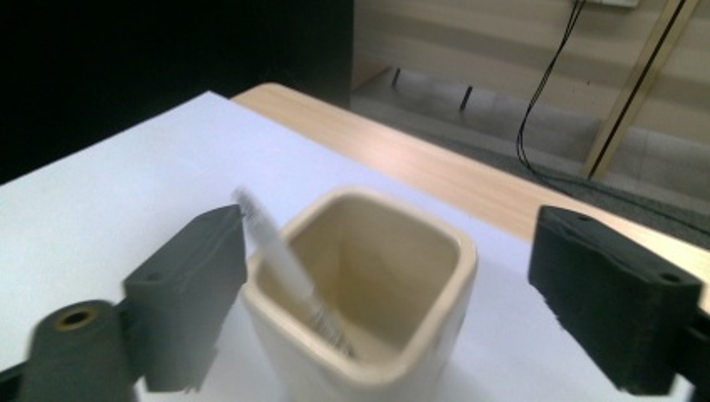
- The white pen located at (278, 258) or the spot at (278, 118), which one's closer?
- the white pen located at (278, 258)
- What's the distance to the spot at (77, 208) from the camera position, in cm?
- 34.1 centimetres
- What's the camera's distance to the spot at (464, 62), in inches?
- 54.0 inches
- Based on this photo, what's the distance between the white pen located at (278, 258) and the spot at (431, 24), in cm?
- 141.8 centimetres
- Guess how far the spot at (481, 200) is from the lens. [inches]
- 14.2 inches
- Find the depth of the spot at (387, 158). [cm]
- 41.6 centimetres
